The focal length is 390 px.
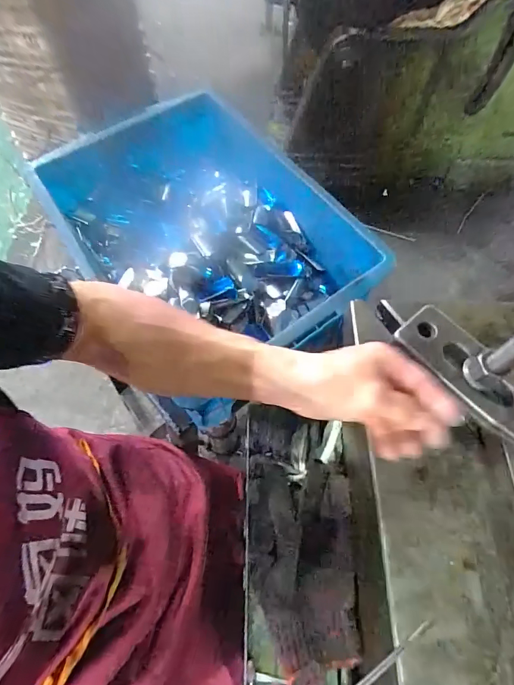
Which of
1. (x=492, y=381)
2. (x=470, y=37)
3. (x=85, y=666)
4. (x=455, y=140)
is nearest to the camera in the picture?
(x=492, y=381)

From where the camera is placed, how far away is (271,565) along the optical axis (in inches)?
17.56

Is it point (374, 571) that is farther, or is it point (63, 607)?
point (374, 571)

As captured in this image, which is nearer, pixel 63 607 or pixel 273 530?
pixel 63 607

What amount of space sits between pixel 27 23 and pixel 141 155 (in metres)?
0.750

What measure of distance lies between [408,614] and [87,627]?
332 mm

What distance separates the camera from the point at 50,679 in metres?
0.388

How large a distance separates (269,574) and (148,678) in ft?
0.614

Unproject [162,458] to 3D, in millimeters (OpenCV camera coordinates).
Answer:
(-144, 177, 590)

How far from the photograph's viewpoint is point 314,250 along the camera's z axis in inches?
26.77

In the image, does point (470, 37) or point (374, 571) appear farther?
point (470, 37)

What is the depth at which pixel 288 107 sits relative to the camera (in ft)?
6.708

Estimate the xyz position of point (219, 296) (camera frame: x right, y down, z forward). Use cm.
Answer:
(-5.7, -7.0, 59.2)

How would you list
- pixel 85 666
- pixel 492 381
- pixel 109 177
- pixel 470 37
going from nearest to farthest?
pixel 492 381 < pixel 85 666 < pixel 109 177 < pixel 470 37

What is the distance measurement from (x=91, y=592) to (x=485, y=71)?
178.5 centimetres

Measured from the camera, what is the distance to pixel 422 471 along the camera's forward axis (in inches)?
14.33

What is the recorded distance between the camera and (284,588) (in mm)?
429

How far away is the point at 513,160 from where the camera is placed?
1.639m

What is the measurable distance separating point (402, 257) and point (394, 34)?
84.3 centimetres

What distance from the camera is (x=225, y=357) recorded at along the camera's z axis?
0.331 meters

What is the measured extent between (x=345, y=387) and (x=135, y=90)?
125.4 cm

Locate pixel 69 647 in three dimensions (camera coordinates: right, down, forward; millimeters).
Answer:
(-193, 316, 399)

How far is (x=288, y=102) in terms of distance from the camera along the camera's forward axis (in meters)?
2.025
